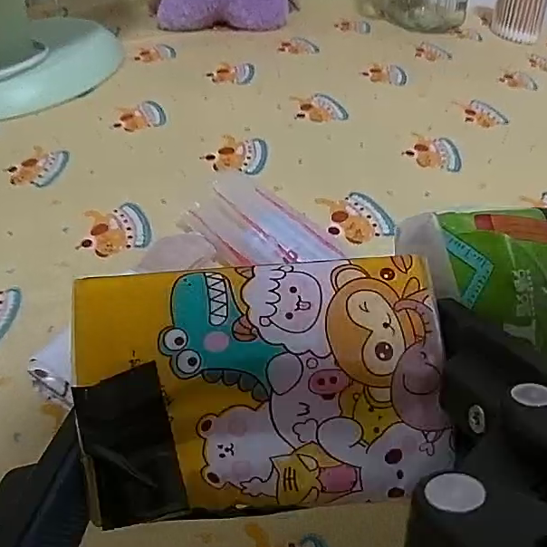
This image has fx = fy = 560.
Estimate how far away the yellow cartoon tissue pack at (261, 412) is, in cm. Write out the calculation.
Actual span ≈ 4.8 cm
Opposite edges: (248, 267), (271, 509)
Span in pixels = sqrt((271 - 248)^2 + (509 - 267)^2) = 243 px
Distance from the camera = focal length * actual span / span in pixels = 560 * 4.8 / 243 = 11.1 cm
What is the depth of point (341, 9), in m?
0.530
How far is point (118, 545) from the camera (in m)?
0.155
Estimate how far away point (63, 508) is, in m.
0.083
